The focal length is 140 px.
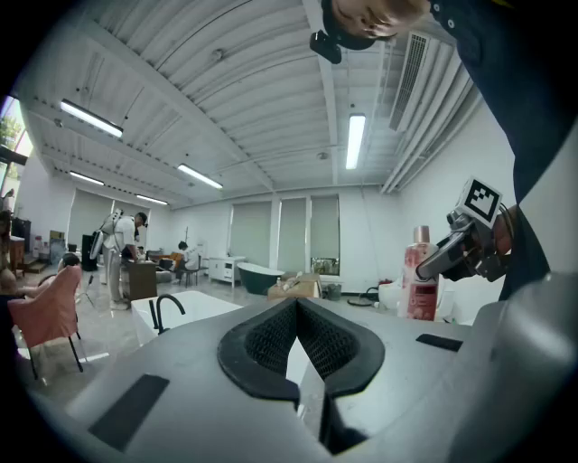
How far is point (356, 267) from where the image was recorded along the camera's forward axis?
308.5cm

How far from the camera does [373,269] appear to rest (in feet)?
9.651

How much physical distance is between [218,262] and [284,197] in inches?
109.20

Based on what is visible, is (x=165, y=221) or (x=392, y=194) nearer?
(x=392, y=194)

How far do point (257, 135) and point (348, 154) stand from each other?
1.590 meters

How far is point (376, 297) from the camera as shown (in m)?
2.740

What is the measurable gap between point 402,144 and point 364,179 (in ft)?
4.269

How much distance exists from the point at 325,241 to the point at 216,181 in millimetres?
3498

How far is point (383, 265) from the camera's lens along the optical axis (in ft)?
9.441

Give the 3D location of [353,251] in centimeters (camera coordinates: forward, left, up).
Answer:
(319.7, -152.0, -50.4)

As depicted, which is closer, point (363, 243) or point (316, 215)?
point (363, 243)

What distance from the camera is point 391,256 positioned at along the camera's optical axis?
2.859m

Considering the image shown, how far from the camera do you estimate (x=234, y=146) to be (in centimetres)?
222.1

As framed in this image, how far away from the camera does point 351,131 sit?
1.578 meters

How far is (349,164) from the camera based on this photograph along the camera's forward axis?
2.264m

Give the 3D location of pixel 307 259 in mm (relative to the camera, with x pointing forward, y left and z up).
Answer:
(3548, -406, -753)

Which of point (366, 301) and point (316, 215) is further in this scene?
point (316, 215)
